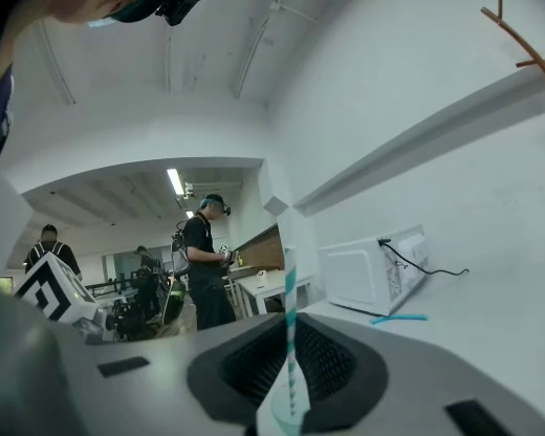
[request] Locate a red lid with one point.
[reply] Red lid not found.
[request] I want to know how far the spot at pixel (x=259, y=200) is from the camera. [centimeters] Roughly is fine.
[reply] 282 centimetres.
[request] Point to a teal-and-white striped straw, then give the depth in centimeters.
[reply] (x=289, y=295), 9 centimetres
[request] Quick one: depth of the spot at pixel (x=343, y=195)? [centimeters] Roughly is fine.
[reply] 120 centimetres.
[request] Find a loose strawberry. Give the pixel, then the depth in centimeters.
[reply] Not in frame.
